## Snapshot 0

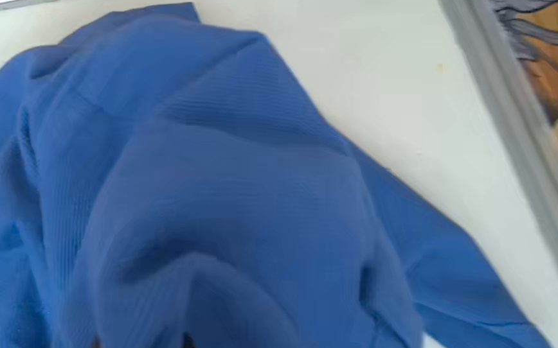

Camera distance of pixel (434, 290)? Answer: ~12.7 inches
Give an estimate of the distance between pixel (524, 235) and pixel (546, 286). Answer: ~1.2 inches
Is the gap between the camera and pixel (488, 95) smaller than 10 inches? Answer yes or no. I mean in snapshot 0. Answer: no
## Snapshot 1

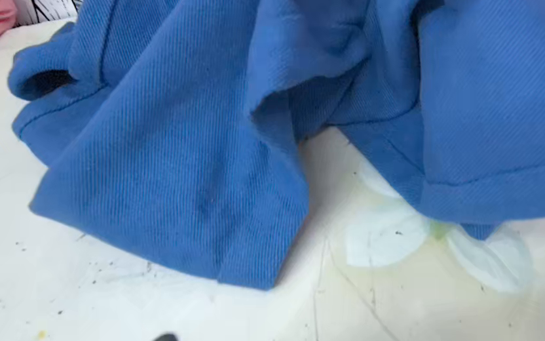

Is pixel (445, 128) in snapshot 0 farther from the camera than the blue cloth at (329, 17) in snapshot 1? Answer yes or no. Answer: yes
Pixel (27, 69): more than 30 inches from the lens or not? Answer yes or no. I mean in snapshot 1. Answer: no
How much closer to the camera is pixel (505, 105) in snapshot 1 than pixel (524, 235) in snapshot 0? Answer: 9.1 inches
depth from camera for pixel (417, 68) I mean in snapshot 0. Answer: ~14.9 inches
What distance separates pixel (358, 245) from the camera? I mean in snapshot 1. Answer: ~8.4 inches
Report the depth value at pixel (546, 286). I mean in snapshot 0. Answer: ~14.2 inches
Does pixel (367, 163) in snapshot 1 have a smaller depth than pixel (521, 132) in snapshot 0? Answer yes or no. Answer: yes
